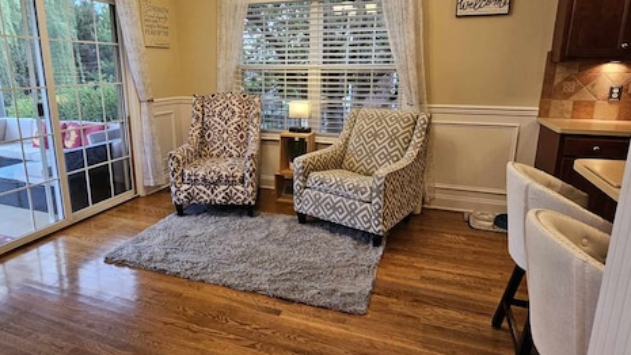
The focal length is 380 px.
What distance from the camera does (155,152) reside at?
3727 millimetres

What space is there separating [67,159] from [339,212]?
231 centimetres

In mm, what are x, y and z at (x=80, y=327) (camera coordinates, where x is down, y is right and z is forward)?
(769, -1211, 1918)

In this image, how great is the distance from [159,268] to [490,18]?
3.19 metres

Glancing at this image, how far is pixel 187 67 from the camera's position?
407 cm

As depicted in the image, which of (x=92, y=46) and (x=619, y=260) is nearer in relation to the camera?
(x=619, y=260)

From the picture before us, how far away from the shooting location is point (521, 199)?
156cm

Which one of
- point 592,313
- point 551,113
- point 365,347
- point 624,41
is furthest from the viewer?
point 551,113

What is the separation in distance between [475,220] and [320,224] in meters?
1.32

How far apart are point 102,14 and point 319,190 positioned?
2.52 meters

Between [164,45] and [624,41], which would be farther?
[164,45]

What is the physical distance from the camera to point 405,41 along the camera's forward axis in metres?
3.30

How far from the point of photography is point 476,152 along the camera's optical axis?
11.6ft

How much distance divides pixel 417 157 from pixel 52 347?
2641 mm

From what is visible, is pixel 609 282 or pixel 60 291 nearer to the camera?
pixel 609 282

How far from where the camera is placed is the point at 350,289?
233cm

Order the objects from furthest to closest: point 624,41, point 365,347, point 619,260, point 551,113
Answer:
point 551,113, point 624,41, point 365,347, point 619,260

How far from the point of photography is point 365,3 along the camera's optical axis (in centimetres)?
343

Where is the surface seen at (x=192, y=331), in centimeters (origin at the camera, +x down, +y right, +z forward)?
(78, -63, 195)

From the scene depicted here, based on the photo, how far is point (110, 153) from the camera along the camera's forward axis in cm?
349

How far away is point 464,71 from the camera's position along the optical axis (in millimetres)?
3365

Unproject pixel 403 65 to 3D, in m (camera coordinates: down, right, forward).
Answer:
(-0.99, 0.76, 3.37)

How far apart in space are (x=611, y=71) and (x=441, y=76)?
121cm
